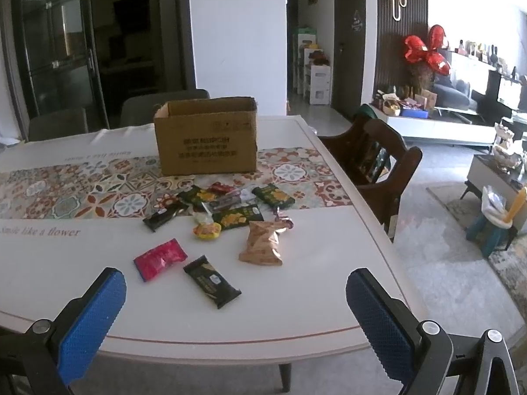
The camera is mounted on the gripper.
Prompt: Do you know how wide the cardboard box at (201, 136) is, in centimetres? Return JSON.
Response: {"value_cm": 22.6}

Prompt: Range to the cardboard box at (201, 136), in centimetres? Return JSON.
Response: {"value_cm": 58.4}

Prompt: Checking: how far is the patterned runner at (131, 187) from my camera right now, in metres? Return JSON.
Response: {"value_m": 0.613}

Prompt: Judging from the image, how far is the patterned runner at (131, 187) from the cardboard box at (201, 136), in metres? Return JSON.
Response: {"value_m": 0.210}

